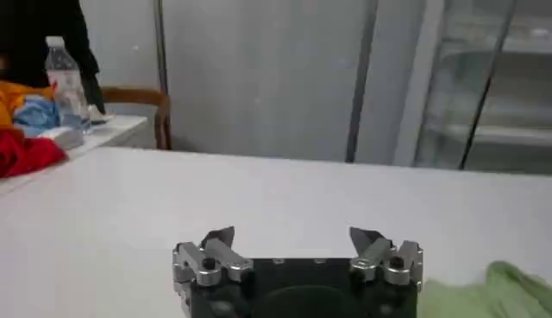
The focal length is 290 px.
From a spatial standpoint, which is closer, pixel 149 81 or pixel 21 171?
pixel 21 171

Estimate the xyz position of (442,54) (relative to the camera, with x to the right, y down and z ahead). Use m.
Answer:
(0.807, -0.527, 1.374)

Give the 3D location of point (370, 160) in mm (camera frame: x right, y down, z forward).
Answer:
(641, -16, 1951)

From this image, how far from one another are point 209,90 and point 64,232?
157.2 cm

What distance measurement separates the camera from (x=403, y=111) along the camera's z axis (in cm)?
181.7

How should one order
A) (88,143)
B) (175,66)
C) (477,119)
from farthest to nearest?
1. (175,66)
2. (477,119)
3. (88,143)

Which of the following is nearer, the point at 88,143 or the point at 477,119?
the point at 88,143

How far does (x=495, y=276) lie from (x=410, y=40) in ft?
5.564

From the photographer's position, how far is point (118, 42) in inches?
69.05

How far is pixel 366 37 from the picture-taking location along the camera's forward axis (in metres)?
1.689

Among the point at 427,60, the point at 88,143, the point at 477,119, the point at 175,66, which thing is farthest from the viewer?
the point at 175,66

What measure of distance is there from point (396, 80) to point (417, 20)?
0.349 metres

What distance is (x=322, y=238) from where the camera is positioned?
1.269 feet

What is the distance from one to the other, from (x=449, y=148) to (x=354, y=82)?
741 mm

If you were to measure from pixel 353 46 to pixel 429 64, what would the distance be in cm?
44.4

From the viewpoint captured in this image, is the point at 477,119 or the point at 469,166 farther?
the point at 469,166

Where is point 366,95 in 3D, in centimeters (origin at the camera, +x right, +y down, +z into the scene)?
(56.6, -42.5, 180.4)

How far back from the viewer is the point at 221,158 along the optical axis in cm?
63.5

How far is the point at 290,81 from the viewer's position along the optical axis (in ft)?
5.880

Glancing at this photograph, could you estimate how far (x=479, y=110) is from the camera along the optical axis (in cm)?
107.5

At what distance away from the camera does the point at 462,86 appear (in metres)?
1.191

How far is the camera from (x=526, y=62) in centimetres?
146.6

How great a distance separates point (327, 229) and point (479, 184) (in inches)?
15.26
